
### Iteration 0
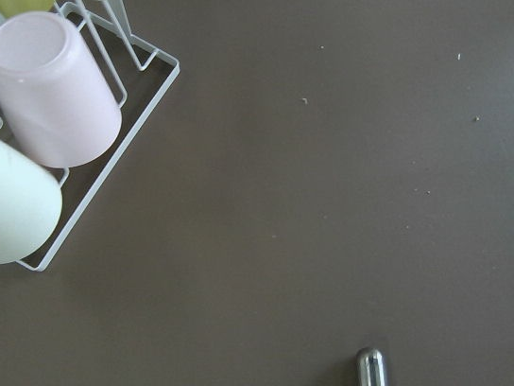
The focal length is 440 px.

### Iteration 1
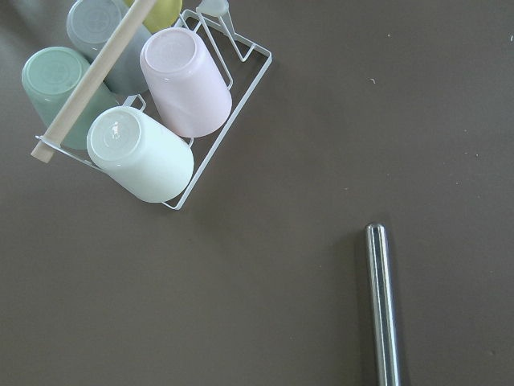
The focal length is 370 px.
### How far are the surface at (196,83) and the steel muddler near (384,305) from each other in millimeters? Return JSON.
{"value_mm": 300}

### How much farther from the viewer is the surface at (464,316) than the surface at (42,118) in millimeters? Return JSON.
{"value_mm": 81}

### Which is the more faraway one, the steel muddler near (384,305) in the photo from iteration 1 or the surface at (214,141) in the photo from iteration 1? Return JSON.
{"value": "surface at (214,141) in the photo from iteration 1"}

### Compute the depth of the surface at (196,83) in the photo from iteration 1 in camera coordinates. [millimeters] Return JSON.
{"value_mm": 322}

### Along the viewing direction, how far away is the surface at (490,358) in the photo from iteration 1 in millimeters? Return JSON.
{"value_mm": 404}

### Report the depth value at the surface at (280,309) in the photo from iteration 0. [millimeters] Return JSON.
{"value_mm": 389}

